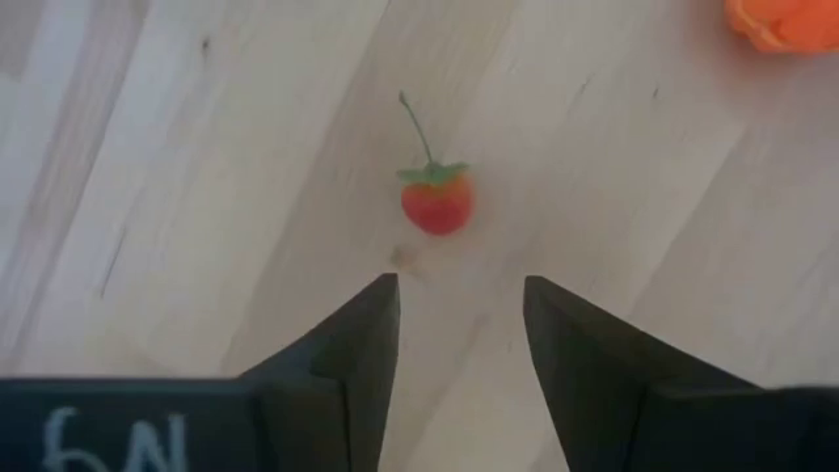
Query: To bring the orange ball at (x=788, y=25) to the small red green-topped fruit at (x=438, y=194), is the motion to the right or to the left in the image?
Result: Left.
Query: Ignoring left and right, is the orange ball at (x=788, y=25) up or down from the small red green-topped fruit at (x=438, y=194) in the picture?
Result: Up.
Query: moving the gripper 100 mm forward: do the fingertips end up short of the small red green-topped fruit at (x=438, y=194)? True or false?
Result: False.
